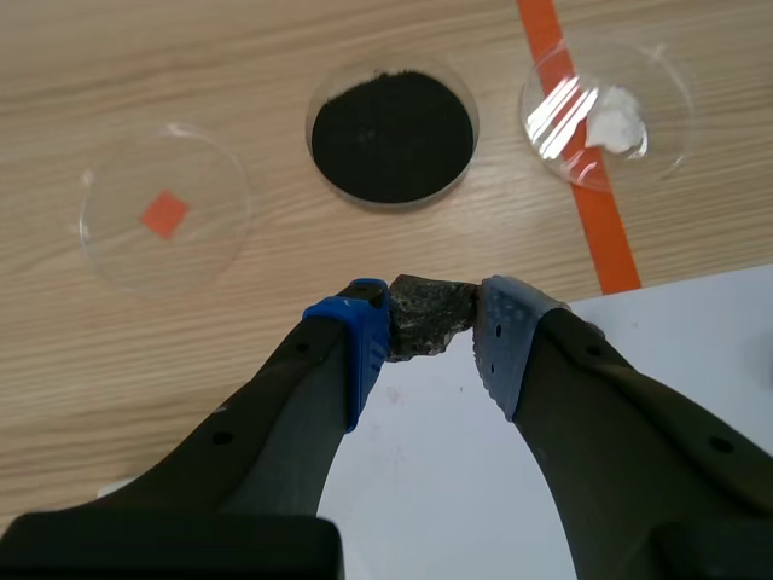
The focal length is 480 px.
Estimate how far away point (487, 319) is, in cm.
12.7
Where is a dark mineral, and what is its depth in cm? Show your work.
Position in the image: (425, 317)
Edges: (390, 318), (474, 319)
Apparent size = sqrt((474 - 390)^2 + (319 - 318)^2) = 84 px
Real size: about 2.4 cm
Depth = focal length * real size / apparent size = 480 * 2.4 / 84 = 13.7 cm
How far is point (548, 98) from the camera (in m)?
0.253
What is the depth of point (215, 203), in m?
0.246
